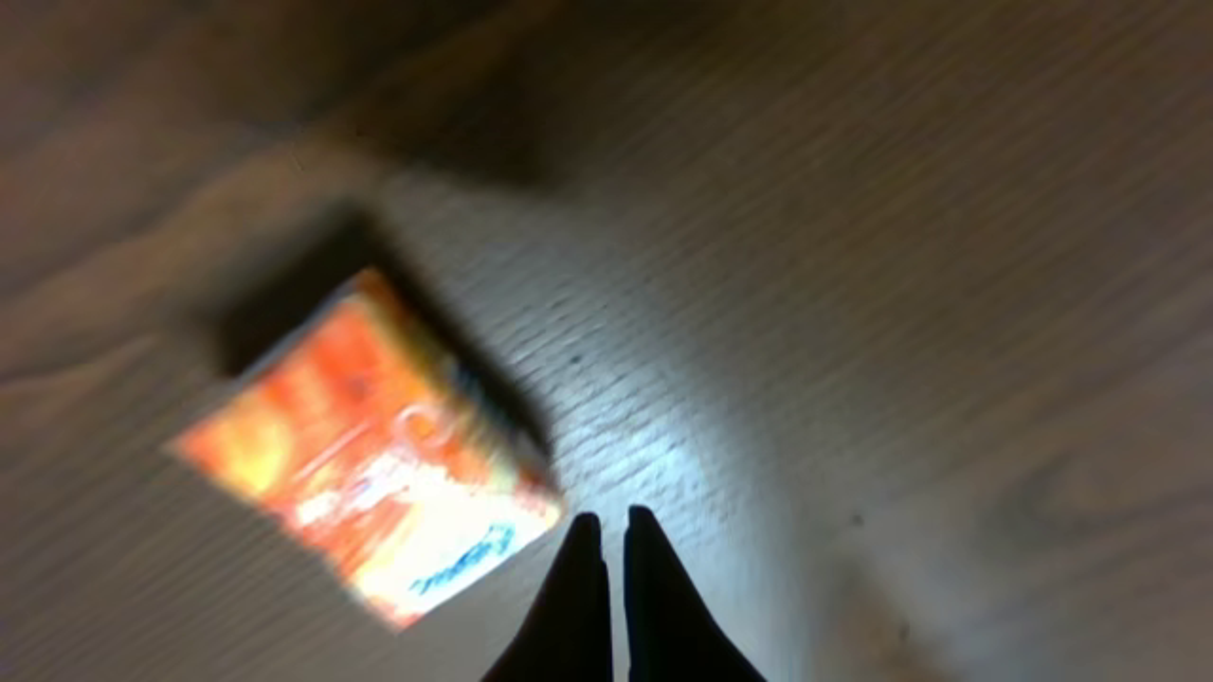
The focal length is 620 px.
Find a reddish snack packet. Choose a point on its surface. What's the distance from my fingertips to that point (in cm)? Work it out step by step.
Where the fingertips would meet: at (599, 564), depth ≈ 9.5 cm
Reddish snack packet: at (351, 442), depth ≈ 13.7 cm
Ahead = object depth - fingertip depth = 13.7 - 9.5 = 4.2 cm
Right of the fingertips ≈ -5.5 cm
Down from the fingertips ≈ -1.2 cm
Distance = √(ahead² + right² + down²) = √(4.2² + (-5.5)² + (-1.2)²) = 7.0 cm
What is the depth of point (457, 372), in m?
0.16
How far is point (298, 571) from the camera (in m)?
0.18
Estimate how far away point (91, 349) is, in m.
0.15
